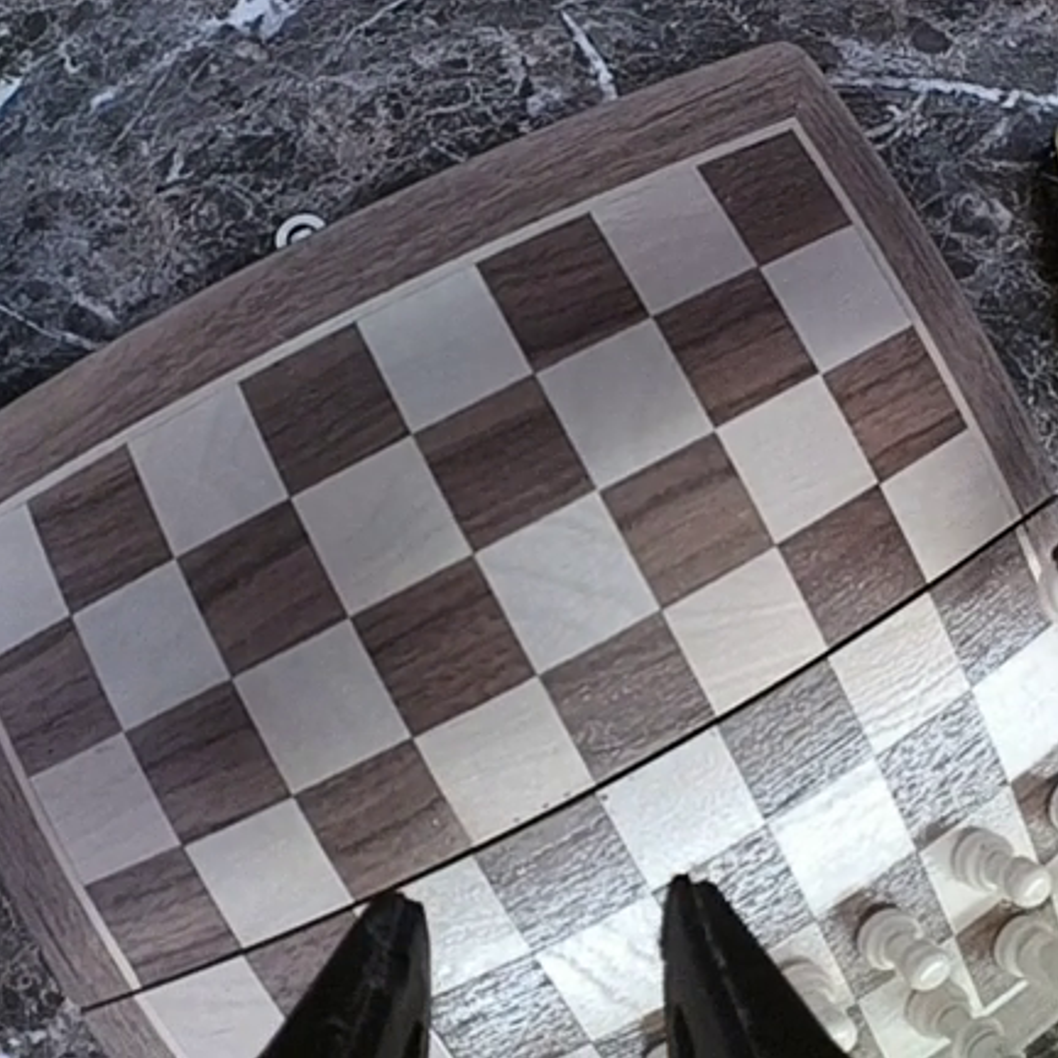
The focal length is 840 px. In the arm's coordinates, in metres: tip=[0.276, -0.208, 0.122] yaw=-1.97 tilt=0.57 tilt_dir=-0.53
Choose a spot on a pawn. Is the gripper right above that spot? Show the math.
Pawn: at (895, 946)
Spot straight below the gripper: (513, 784)
Offset right in the image ≈ 0.089 m
Offset up in the image ≈ -0.046 m
Image right, in the arm's axes = (cos(yaw), sin(yaw)) = (cos(-1.97), sin(-1.97)) = (-0.389, -0.921)
Image up, in the arm's axes = (-sin(yaw), cos(yaw)) = (0.921, -0.389)
Move = offset right × image right + offset up × image up = 0.089 × (-0.389, -0.921) + (-0.046) × (0.921, -0.389) = (-0.077, -0.064) m
New position = tip + move = (0.276, -0.208) + (-0.077, -0.064) = (0.199, -0.272) m
Length of the move = √((-0.077)² + (-0.064)²) = 0.100 m
Lined up (within 0.02 m)? 0.100 ≥ 0.02, so no
